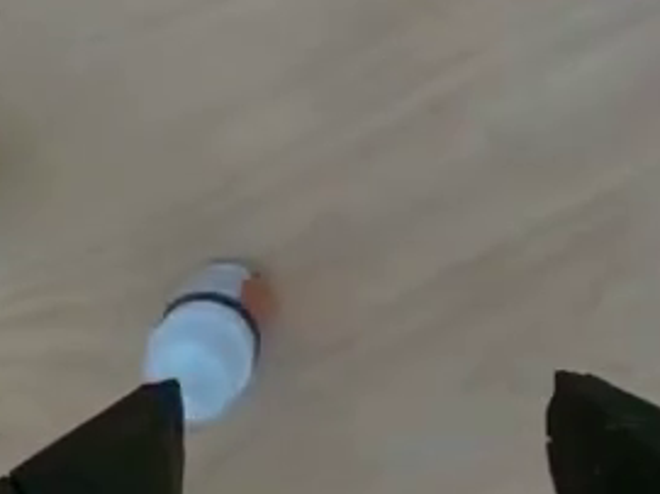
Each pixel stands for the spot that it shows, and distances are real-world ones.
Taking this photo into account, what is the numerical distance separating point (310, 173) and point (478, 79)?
3.7 cm

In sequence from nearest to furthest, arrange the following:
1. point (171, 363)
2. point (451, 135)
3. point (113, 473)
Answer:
point (113, 473)
point (171, 363)
point (451, 135)

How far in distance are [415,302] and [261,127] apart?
47 mm

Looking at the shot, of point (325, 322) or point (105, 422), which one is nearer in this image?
point (105, 422)

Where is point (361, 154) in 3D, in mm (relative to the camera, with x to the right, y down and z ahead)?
(6, -18, 155)

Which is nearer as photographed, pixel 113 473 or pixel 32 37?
pixel 113 473

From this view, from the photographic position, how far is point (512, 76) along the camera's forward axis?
15.0cm

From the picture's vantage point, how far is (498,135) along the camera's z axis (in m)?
0.153

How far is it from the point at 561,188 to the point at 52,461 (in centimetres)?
11.1

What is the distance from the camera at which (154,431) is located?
3.43 inches

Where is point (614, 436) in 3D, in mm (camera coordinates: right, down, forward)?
(31, 21, 88)

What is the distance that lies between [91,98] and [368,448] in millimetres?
94

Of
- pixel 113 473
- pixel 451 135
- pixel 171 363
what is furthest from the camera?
pixel 451 135

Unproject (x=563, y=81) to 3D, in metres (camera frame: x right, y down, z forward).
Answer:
(0.043, -0.031, 0.150)

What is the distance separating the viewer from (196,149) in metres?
0.156

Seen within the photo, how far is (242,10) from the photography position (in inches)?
5.87

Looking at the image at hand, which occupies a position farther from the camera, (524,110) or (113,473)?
(524,110)

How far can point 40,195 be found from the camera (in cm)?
16.0

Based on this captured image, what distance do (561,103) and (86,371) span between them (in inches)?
4.42

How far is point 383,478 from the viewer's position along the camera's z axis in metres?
0.173

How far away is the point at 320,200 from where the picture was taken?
0.158 meters

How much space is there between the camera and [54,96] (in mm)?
155

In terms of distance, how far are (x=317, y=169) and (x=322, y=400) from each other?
0.050 metres
